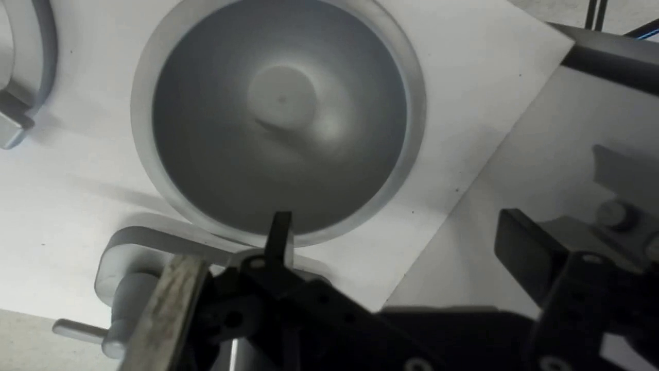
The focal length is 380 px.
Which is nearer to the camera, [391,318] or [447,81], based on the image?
[391,318]

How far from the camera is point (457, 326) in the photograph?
0.090 m

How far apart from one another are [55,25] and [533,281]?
257mm

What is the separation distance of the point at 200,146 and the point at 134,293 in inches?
3.71

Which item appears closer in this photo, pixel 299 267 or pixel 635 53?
pixel 635 53

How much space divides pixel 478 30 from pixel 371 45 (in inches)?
2.61

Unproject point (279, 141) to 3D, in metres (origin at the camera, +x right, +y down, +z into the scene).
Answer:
(-0.032, -0.029, 0.240)

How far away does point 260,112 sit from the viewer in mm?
231

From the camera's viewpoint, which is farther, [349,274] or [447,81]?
[349,274]

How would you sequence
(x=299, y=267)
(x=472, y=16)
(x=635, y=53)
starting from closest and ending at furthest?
(x=635, y=53) < (x=472, y=16) < (x=299, y=267)

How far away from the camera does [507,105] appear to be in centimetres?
24.9

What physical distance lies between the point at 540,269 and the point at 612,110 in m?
0.107

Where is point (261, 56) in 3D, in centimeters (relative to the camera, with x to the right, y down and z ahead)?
(-3.9, -7.5, 21.6)

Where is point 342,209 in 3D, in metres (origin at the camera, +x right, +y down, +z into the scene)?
(0.007, 0.015, 0.244)

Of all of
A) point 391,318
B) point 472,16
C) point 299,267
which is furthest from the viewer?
point 299,267

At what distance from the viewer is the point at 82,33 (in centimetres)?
20.6

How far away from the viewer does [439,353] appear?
0.079 meters

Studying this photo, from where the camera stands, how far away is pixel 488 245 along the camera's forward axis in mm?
225

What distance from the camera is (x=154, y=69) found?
0.666ft

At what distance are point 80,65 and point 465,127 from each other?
237 mm

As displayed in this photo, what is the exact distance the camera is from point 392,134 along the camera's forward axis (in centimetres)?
24.6

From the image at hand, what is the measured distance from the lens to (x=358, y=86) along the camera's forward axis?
238 millimetres

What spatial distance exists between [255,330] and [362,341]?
0.162 ft
